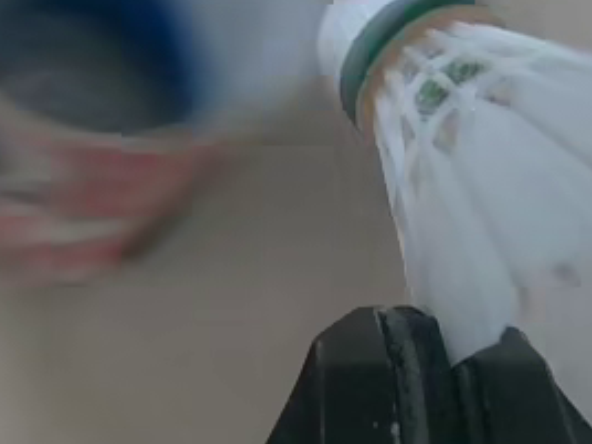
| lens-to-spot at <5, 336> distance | 229 mm. |
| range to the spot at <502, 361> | 74 mm. |
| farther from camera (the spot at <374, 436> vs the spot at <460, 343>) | The spot at <460, 343>. |
